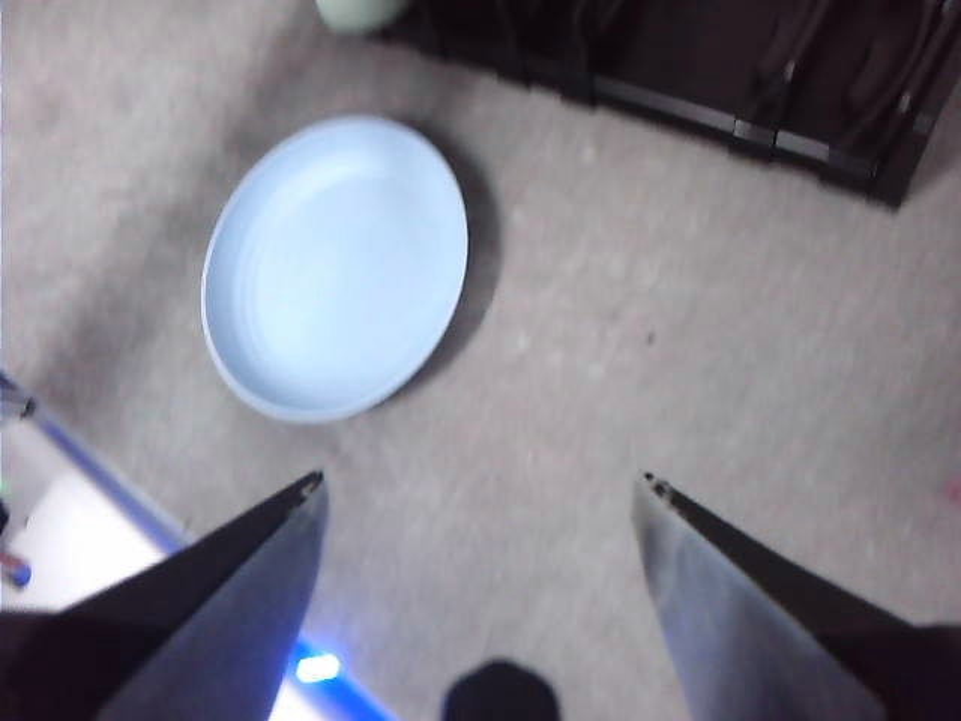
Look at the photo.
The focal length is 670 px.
**Question:** Is the rack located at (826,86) beyond where the jaws end up after a 200 millimeters advance along their pointing direction? Reply YES or NO.
**Answer:** YES

**Question:** Find the gripper displacement, left-right and up-down in the camera view, that aligns it with the rack. Tell me briefly.
**Answer:** 182 millimeters right and 76 millimeters up, then it's aligned.

